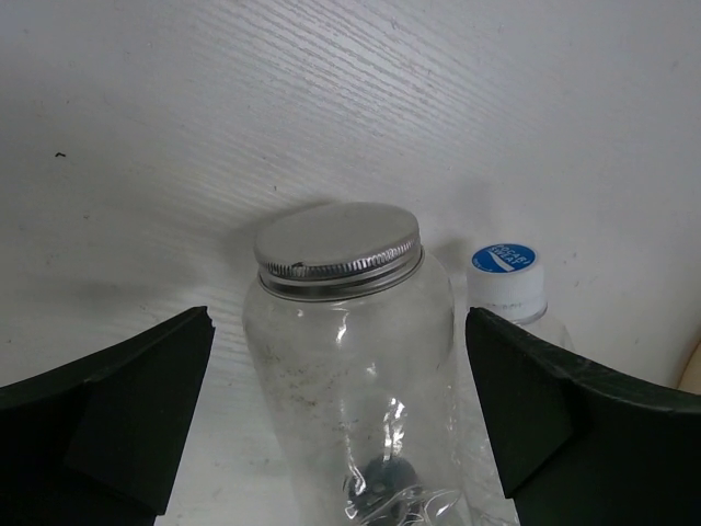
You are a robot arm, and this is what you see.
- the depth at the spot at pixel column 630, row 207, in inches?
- 9.2 inches
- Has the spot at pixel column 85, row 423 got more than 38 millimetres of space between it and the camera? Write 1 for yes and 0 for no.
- 1
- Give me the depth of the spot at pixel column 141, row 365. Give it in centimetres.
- 10.1 centimetres
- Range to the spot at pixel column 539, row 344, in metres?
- 0.104 metres
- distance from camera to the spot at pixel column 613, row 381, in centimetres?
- 8.0 centimetres
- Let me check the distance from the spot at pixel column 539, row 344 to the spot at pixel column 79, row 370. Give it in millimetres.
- 104 millimetres
